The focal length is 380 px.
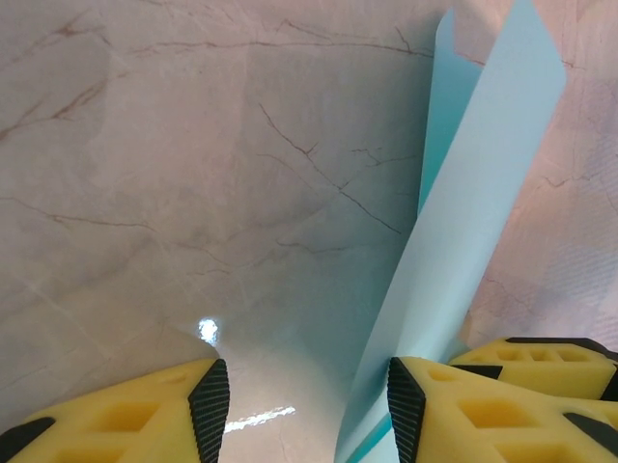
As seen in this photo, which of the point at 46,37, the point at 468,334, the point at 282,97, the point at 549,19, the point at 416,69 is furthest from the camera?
the point at 468,334

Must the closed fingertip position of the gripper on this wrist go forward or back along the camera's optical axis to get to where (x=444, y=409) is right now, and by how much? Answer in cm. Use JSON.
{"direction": "back", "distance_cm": 2.9}

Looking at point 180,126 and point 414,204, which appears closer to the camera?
point 180,126

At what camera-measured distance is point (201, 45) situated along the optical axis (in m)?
0.07

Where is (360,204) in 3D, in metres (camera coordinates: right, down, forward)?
(0.016, -0.008, 0.104)

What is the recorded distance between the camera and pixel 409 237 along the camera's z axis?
120 millimetres

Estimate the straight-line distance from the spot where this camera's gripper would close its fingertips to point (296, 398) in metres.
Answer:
0.03

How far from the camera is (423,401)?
0.07 metres

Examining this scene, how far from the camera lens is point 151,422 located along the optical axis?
0.06m

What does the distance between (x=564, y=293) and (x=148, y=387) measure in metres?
0.25

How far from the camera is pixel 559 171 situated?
0.17 metres

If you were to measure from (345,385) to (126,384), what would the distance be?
0.241ft

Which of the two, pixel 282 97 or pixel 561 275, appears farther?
pixel 561 275

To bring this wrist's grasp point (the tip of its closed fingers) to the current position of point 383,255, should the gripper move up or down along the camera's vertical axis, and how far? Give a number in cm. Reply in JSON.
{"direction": "up", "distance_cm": 2.8}

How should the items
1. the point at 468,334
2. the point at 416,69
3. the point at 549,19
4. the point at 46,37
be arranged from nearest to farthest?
the point at 46,37 < the point at 416,69 < the point at 549,19 < the point at 468,334

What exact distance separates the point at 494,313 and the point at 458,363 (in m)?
0.04

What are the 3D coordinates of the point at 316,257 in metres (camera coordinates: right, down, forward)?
(0.003, 0.006, 0.100)

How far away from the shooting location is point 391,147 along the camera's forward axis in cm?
10.4

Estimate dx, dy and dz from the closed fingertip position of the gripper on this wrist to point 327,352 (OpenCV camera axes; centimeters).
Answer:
(0.7, 0.1, 2.2)

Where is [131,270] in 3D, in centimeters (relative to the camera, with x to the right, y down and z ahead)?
(-3.3, 0.7, 7.3)

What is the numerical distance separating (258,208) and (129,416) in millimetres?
48

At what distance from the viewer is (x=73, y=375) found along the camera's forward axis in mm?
72

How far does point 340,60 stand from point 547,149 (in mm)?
120

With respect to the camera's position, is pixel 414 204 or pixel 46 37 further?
pixel 414 204

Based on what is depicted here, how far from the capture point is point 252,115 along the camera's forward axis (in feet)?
0.25

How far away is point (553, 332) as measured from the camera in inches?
9.43
